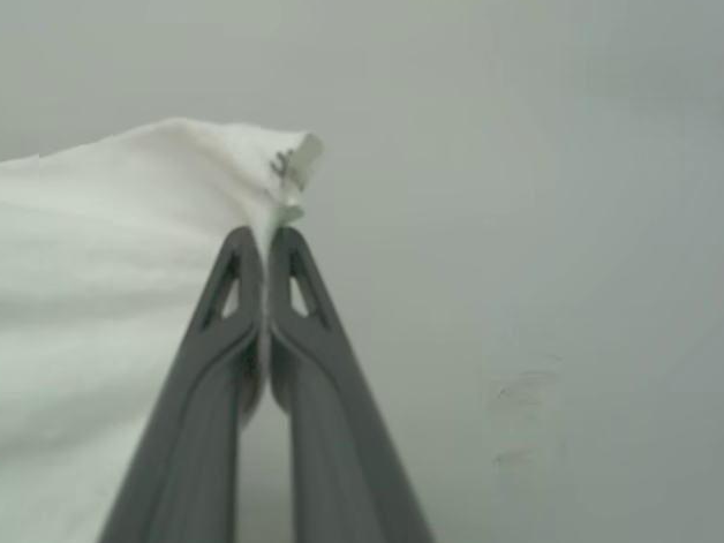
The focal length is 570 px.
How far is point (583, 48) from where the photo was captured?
22.50 inches

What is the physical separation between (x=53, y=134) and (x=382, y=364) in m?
0.454

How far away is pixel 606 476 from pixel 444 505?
19.7 centimetres

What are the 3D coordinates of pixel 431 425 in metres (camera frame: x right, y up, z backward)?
(0.082, -0.188, -0.738)

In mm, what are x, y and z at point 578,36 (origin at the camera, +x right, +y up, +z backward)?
(208, 229, -566)

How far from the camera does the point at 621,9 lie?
560 millimetres

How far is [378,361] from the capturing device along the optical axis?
69.2 centimetres

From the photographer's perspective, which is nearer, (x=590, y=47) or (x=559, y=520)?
(x=590, y=47)

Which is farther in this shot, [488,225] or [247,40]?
[488,225]

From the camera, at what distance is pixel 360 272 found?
643 millimetres

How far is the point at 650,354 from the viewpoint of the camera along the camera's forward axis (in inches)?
28.68

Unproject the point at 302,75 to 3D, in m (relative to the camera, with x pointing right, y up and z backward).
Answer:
(-0.058, 0.196, -0.548)

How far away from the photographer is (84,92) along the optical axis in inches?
20.70

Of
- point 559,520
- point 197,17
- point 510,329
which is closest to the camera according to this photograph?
point 197,17

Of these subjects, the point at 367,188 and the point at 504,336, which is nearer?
the point at 367,188

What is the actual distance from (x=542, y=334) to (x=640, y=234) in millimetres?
151

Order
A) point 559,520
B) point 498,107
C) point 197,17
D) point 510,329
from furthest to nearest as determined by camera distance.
point 559,520 → point 510,329 → point 498,107 → point 197,17

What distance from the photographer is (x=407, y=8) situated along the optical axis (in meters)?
0.535

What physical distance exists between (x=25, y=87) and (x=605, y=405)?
75.6 cm

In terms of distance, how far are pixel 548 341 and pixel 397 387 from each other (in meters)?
0.181

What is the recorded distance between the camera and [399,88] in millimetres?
565

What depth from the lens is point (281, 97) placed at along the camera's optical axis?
1.816ft
